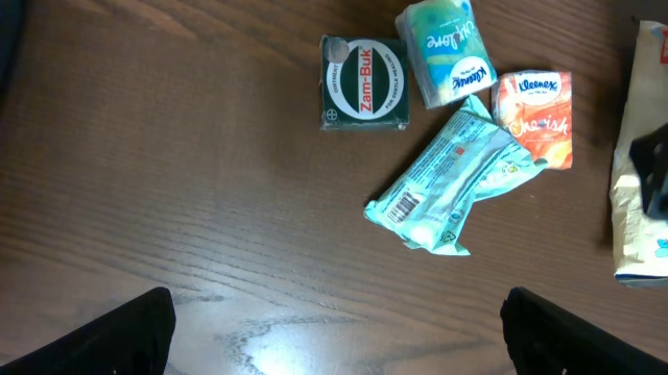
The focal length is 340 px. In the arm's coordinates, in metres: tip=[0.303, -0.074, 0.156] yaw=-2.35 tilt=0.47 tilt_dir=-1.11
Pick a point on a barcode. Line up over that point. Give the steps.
Barcode: at (409, 202)
Spot straight below the gripper: (299, 229)
Error right in the image: about 0.077 m
Error up in the image: about 0.022 m
Image right, in the arm's axes = (cos(yaw), sin(yaw)) = (cos(-2.35), sin(-2.35)) = (-0.703, -0.711)
Image up, in the arm's axes = (-sin(yaw), cos(yaw)) = (0.711, -0.703)
Move = error right * image right + error up * image up = 0.077 * (-0.703, -0.711) + 0.022 * (0.711, -0.703) = (-0.038, -0.070) m
New position = tip + move = (0.303, -0.074) + (-0.038, -0.070) = (0.265, -0.144) m
Distance to move = sqrt((-0.038)^2 + (-0.070)^2) = 0.080 m
Lined up before the move (within 0.02 m)? 0.080 >= 0.02, so no
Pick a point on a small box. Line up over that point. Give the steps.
Small box: at (365, 63)
Spot straight below the gripper: (299, 229)
Error right in the image: about 0.043 m
Error up in the image: about 0.120 m
Image right, in the arm's axes = (cos(yaw), sin(yaw)) = (cos(-2.35), sin(-2.35)) = (-0.703, -0.711)
Image up, in the arm's axes = (-sin(yaw), cos(yaw)) = (0.711, -0.703)
Move = error right * image right + error up * image up = 0.043 * (-0.703, -0.711) + 0.120 * (0.711, -0.703) = (0.055, -0.115) m
New position = tip + move = (0.303, -0.074) + (0.055, -0.115) = (0.358, -0.189) m
Distance to move = sqrt(0.055^2 + (-0.115)^2) = 0.127 m
Lined up before the move (within 0.02 m)? 0.127 >= 0.02, so no
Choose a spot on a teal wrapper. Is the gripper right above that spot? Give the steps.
Teal wrapper: at (474, 165)
Spot straight below the gripper: (299, 229)
Error right in the image: about 0.121 m
Error up in the image: about 0.049 m
Image right, in the arm's axes = (cos(yaw), sin(yaw)) = (cos(-2.35), sin(-2.35)) = (-0.703, -0.711)
Image up, in the arm's axes = (-sin(yaw), cos(yaw)) = (0.711, -0.703)
Move = error right * image right + error up * image up = 0.121 * (-0.703, -0.711) + 0.049 * (0.711, -0.703) = (-0.050, -0.120) m
New position = tip + move = (0.303, -0.074) + (-0.050, -0.120) = (0.253, -0.194) m
Distance to move = sqrt((-0.050)^2 + (-0.120)^2) = 0.130 m
Lined up (within 0.02 m)? 0.130 >= 0.02, so no
